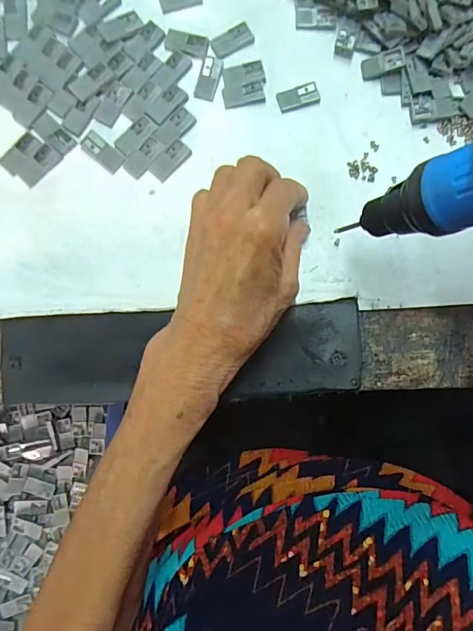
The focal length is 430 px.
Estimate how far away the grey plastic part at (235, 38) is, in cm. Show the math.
Endpoints: (213, 51), (251, 30)
Actual size ≈ 2.9 cm
Size in pixels = sqrt((251 - 213)^2 + (51 - 30)^2) = 43 px
Distance = focal length * actual size / size in pixels = 430 * 2.9 / 43 = 29.0 cm
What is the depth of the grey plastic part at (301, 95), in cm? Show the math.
Endpoints: (278, 105), (318, 91)
Actual size ≈ 2.9 cm
Size in pixels = sqrt((318 - 278)^2 + (105 - 91)^2) = 42 px
Distance = focal length * actual size / size in pixels = 430 * 2.9 / 42 = 29.7 cm
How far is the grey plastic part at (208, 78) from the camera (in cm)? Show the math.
Endpoints: (215, 57), (202, 100)
Actual size ≈ 3.0 cm
Size in pixels = sqrt((215 - 202)^2 + (100 - 57)^2) = 45 px
Distance = focal length * actual size / size in pixels = 430 * 3.0 / 45 = 28.7 cm
